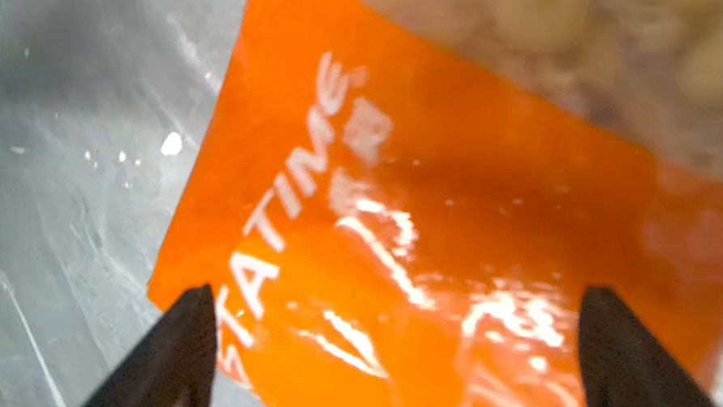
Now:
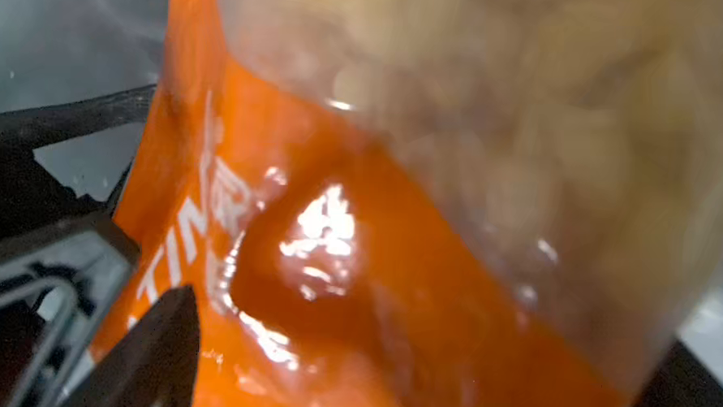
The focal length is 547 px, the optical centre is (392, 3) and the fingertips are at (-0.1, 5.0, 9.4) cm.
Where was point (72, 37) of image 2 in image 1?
[106, 19]
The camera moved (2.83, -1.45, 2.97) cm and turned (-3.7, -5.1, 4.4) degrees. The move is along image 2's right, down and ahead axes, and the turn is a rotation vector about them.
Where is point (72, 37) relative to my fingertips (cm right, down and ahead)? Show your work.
Match in image 1: (106, 19)
Lens distortion: small
Corrected for the turn = (106, 19) rotated by (3.7, 5.1, -4.4) degrees = (166, 3)
Parallax in x = 166 - 72 = 94 px
Pixels from centre = 166 - 392 = -226 px
Depth = (focal length * move right - pixels from centre * move ahead) / parallax = (547 * 2.83 - (-226) * 2.97) / 94 = (1548.01 - (-671.22)) / 94 = 2219.23 / 94 = 23.6 cm
Right of the camera = (x - centre x) * depth / focal length = (72 - 392) * 23.6 / 547 = -13.8 cm
Down from the camera = (y - centre y) * depth / focal length = (37 - 3) * 23.6 / 547 = 1.5 cm
From the fingertips = (right, down, depth) - fingertips = (-13.8, 1.5, 23.6) - (-0.1, 5.0, 9.4) = (-13.7, -3.5, 14.2) cm
Between the fingers? no
